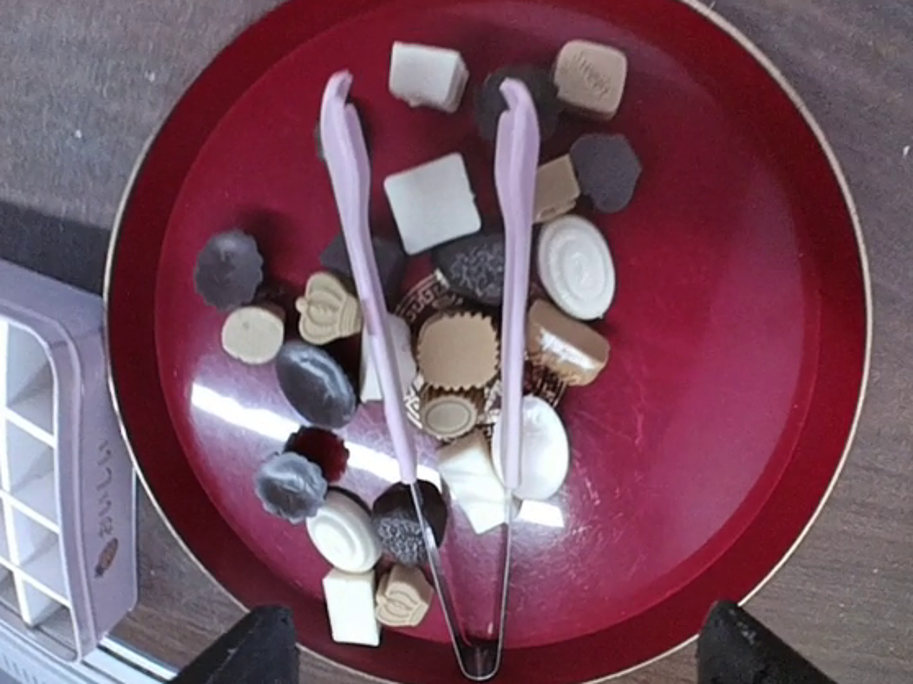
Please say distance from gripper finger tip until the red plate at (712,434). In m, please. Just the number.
0.150
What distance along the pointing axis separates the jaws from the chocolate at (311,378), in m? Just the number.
0.109
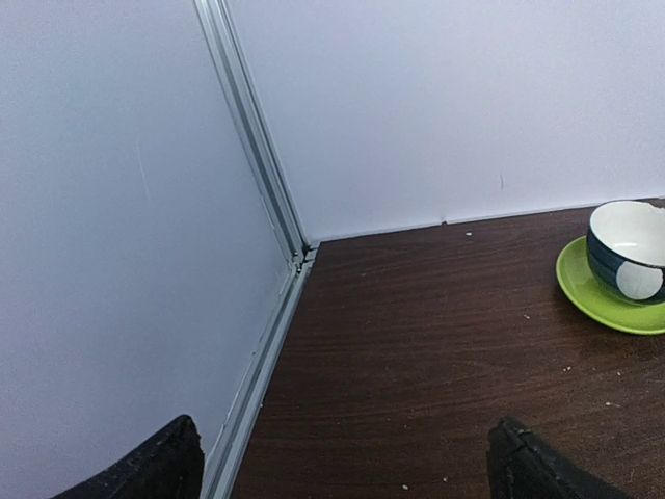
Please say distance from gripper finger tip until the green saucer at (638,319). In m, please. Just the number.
0.290
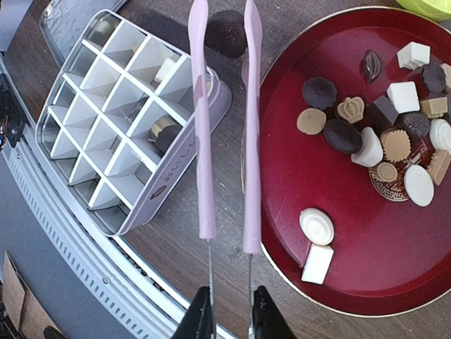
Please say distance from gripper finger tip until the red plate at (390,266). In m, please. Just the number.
0.198
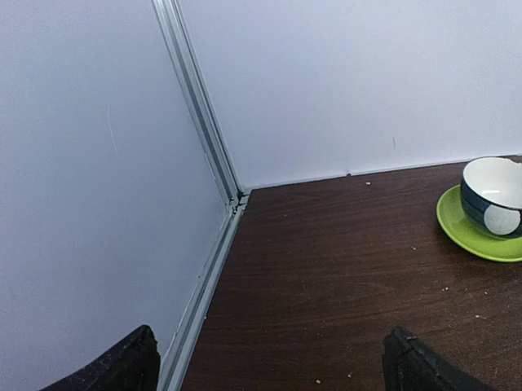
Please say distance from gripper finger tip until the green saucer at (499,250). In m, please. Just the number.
0.290
